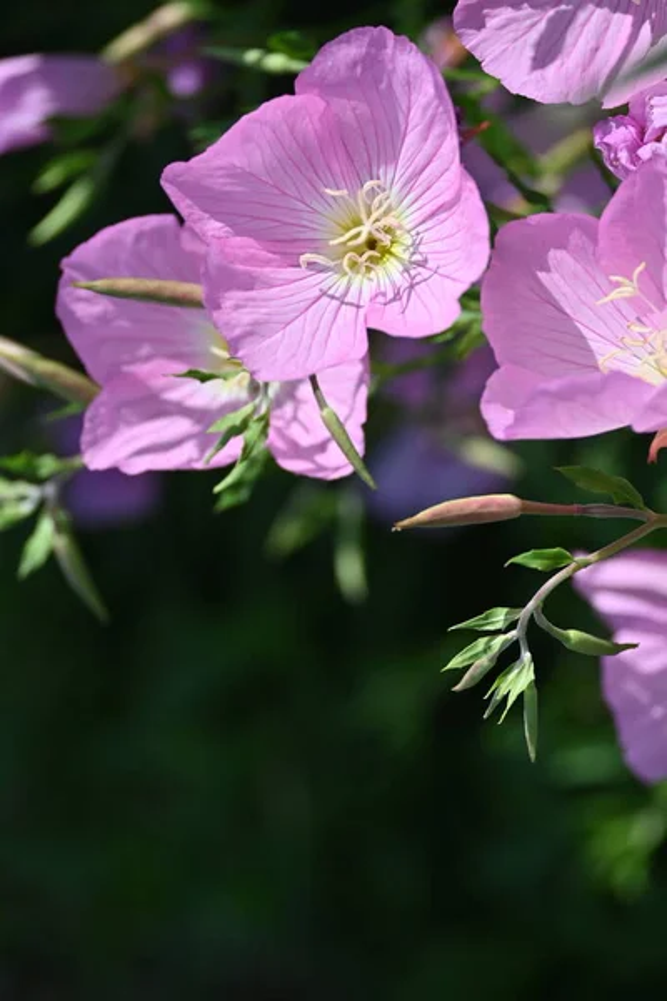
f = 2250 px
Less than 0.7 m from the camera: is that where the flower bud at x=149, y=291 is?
Yes
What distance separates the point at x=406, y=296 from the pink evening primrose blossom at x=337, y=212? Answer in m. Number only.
0.023
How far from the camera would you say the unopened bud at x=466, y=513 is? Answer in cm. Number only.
32.6
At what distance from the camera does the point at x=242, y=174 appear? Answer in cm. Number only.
34.0
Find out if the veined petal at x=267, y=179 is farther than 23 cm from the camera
Yes
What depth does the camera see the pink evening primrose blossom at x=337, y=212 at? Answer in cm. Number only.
35.3
